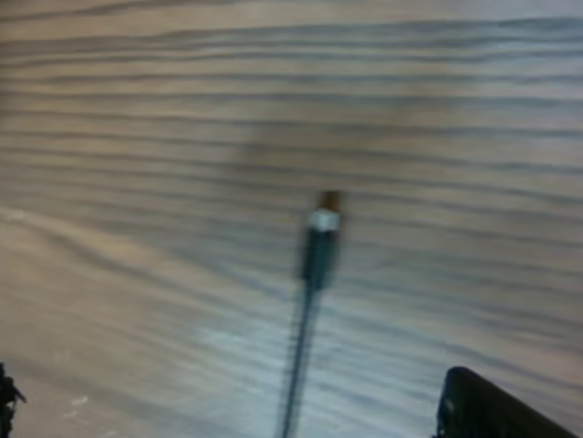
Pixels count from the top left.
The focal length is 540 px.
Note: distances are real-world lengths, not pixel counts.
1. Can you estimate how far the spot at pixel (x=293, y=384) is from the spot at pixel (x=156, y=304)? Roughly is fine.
61 millimeters
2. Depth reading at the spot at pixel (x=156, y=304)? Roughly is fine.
210 millimeters
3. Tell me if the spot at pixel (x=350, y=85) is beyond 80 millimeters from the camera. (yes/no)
Yes
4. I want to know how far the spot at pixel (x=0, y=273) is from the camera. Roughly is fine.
223 millimeters
